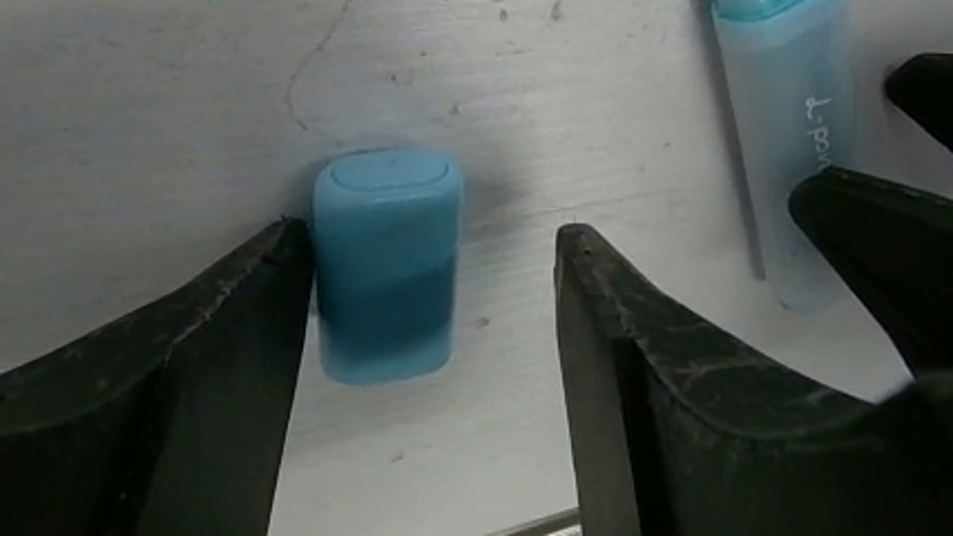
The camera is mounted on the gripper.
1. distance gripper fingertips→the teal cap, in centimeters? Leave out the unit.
1.4
